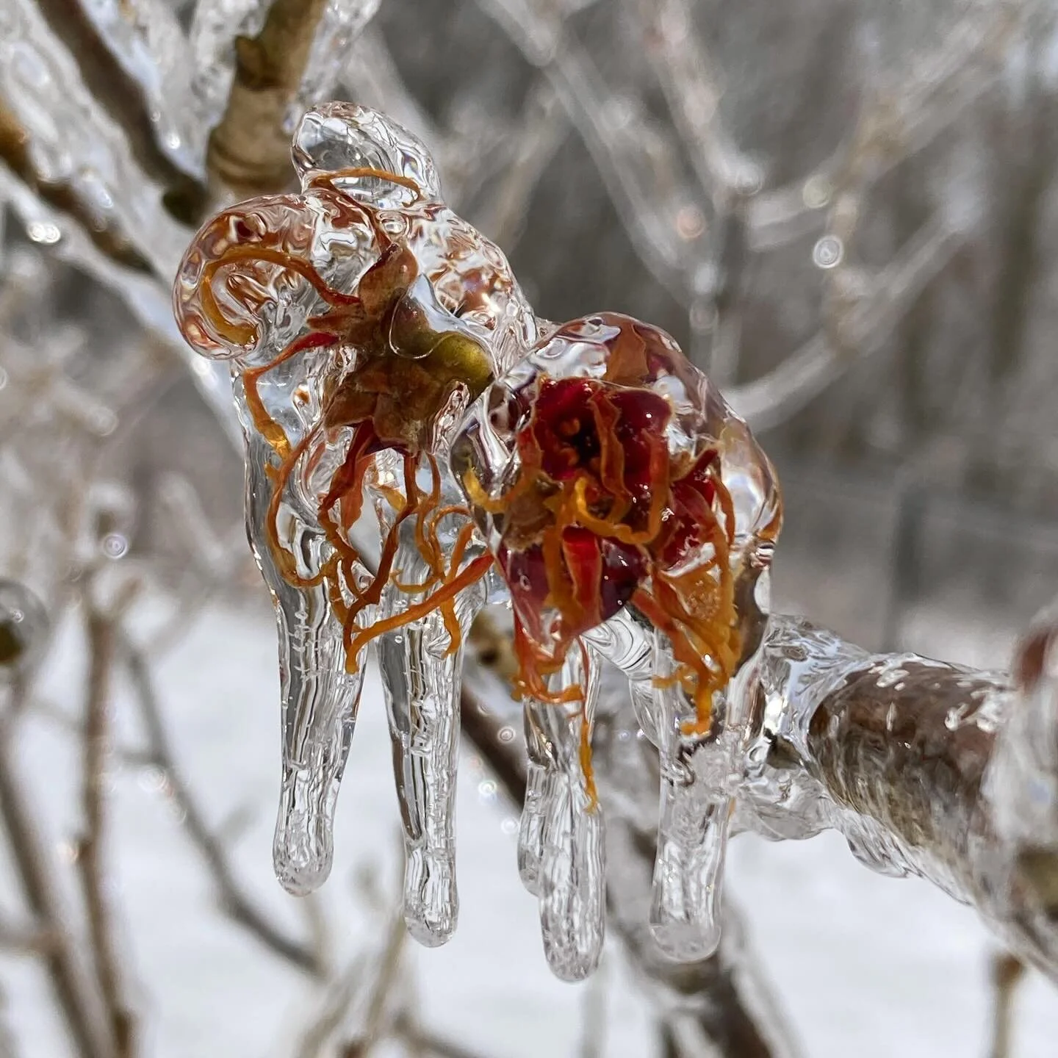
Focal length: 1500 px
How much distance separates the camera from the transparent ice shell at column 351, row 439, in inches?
3.1 in
